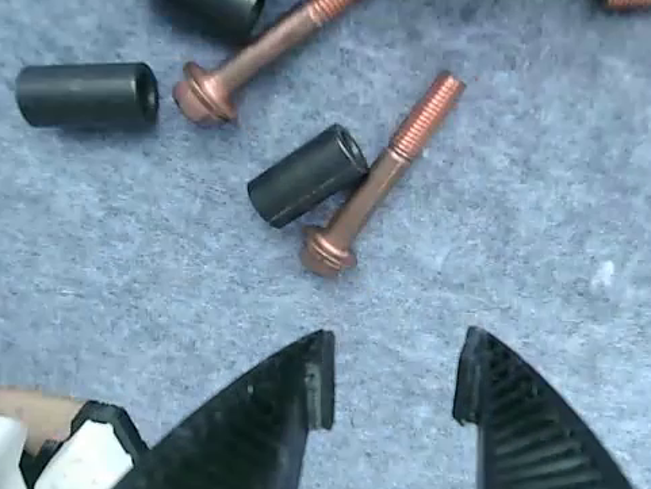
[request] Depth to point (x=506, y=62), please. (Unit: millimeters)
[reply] 178
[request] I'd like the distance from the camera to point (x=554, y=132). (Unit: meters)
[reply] 0.185
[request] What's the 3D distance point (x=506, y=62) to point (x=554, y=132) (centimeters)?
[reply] 2.7
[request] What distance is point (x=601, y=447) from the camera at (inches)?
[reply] 3.6
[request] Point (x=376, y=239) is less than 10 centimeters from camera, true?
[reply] no
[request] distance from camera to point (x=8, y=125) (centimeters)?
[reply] 19.9
